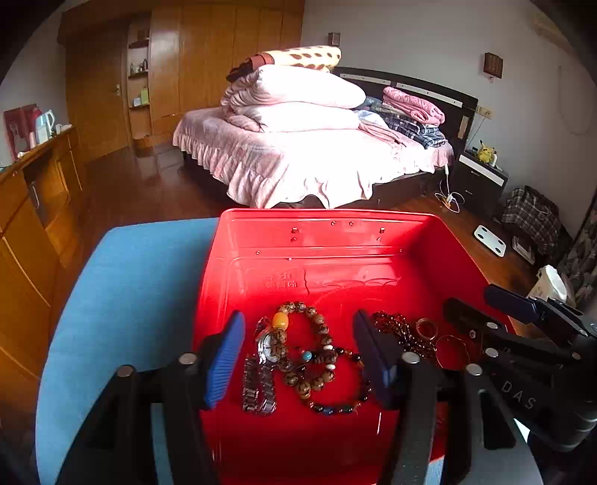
- point-to-point distance pixel x=296, y=221–the red plastic bin near x=321, y=261: 61 millimeters
- pixel of the metal watch: x=261, y=369
